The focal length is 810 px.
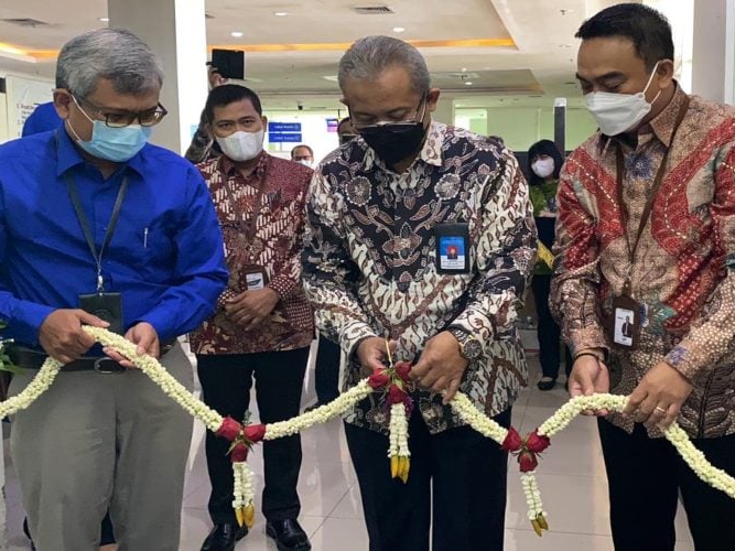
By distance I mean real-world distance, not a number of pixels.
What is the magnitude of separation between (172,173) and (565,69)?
15788 millimetres

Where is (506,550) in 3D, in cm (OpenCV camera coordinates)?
(54, 107, 313)

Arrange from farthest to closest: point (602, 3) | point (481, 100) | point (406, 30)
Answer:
1. point (481, 100)
2. point (406, 30)
3. point (602, 3)

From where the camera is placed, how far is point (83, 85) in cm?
179

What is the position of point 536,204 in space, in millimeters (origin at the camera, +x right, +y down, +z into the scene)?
(1229, -518, 5874)

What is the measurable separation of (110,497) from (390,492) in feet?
2.26

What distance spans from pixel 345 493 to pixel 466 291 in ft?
7.32

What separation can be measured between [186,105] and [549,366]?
3.54 meters

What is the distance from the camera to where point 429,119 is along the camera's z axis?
180 centimetres

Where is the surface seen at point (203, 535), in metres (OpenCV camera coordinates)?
(-0.68, 1.07, 3.35)

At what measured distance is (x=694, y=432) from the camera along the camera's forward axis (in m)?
1.73

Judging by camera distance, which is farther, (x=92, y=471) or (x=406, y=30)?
(x=406, y=30)

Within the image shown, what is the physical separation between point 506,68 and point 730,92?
1376 centimetres

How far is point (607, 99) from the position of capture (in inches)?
68.3

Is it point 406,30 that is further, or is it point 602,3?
point 406,30

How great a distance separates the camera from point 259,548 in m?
3.19

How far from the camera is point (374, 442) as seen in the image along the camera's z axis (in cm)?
189

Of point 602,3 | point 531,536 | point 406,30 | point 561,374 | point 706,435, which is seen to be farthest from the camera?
point 406,30

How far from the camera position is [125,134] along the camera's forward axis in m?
1.82

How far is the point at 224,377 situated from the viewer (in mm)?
2990

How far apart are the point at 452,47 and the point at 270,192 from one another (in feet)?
37.7

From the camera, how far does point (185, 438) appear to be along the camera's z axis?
6.72 ft

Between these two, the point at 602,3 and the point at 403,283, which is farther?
the point at 602,3
